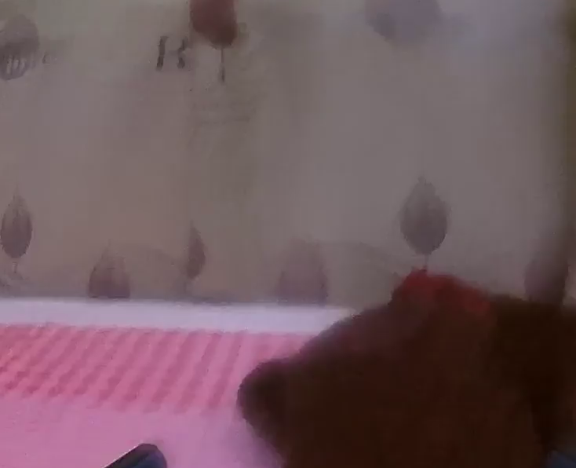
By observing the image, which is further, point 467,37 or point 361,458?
point 467,37

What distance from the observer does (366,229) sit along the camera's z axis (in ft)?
2.072

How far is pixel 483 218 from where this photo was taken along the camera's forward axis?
2.003 feet

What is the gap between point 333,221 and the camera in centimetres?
63.4

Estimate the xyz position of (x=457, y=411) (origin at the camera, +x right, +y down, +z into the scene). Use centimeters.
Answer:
(9.4, 9.9, 30.6)

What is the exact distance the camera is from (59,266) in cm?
69.8

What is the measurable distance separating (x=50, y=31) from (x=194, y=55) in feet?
0.626

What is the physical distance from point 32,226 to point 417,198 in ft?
1.536

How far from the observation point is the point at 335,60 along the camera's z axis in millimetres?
591

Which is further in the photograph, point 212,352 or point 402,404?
point 212,352

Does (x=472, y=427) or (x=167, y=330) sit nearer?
(x=472, y=427)

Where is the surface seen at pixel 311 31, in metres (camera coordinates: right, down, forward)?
(0.020, -0.213, 0.586)

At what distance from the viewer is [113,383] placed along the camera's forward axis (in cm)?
49.2

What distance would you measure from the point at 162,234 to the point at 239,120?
0.515 feet

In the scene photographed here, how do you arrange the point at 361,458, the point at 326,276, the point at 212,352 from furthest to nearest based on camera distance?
the point at 326,276, the point at 212,352, the point at 361,458

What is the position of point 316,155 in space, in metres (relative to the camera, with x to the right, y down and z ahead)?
(0.029, -0.084, 0.618)

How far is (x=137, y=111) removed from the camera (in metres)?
0.631

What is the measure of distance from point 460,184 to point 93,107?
1.376 ft

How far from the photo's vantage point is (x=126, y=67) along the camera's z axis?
0.622 m

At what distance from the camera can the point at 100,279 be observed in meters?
0.691

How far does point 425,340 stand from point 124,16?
47.5 cm

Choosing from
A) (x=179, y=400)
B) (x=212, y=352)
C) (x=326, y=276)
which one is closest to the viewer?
(x=179, y=400)

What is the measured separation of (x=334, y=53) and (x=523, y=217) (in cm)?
26.9
